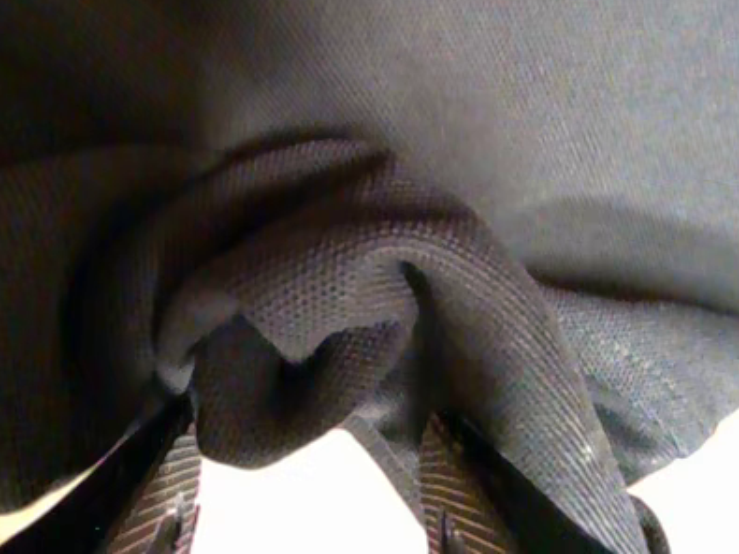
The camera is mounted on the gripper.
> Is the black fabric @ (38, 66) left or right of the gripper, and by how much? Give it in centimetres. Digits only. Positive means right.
-3.7
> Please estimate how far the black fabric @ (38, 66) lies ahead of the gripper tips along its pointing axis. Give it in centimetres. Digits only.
1.2
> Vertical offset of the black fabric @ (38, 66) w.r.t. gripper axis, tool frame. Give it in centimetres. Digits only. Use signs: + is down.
-5.5
